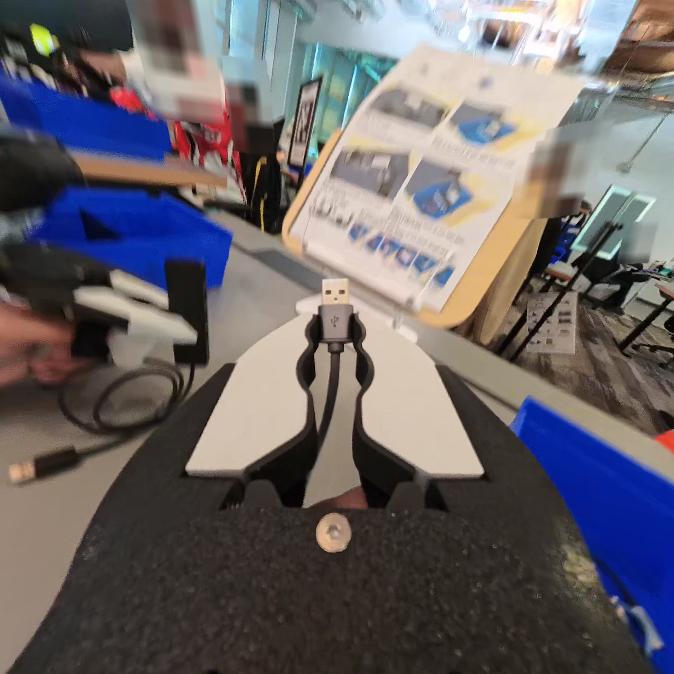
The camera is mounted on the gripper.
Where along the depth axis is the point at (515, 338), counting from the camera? Approx. 103 inches
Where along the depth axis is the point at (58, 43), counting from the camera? Approx. 43 inches
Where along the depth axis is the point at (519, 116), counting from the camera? Approx. 16 inches
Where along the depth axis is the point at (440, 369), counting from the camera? Approx. 4 inches
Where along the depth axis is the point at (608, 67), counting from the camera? Approx. 147 inches
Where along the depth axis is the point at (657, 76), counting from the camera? Approx. 134 inches
